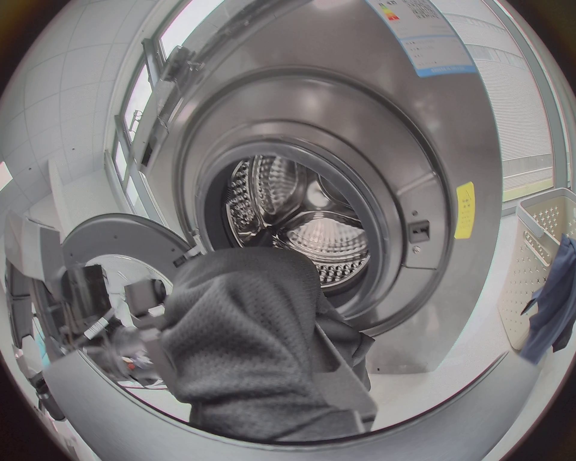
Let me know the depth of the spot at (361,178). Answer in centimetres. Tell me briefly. From the viewpoint of this photo, the spot at (361,178) is 13.2 cm away.
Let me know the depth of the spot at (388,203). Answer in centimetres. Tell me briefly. From the viewpoint of this photo, the spot at (388,203) is 13.3 cm away.
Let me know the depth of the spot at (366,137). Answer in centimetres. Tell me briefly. From the viewpoint of this photo, the spot at (366,137) is 11.5 cm away.
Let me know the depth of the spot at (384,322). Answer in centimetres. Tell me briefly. From the viewpoint of this photo, the spot at (384,322) is 20.7 cm away.
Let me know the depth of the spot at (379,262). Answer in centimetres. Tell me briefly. From the viewpoint of this photo, the spot at (379,262) is 15.8 cm away.
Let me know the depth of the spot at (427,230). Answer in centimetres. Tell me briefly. From the viewpoint of this photo, the spot at (427,230) is 12.3 cm away.
